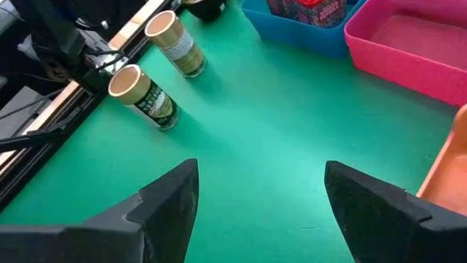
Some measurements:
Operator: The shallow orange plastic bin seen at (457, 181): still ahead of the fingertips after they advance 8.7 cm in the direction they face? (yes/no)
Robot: yes
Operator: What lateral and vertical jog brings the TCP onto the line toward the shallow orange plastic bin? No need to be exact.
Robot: Shift 21 cm to the right and 9 cm down.
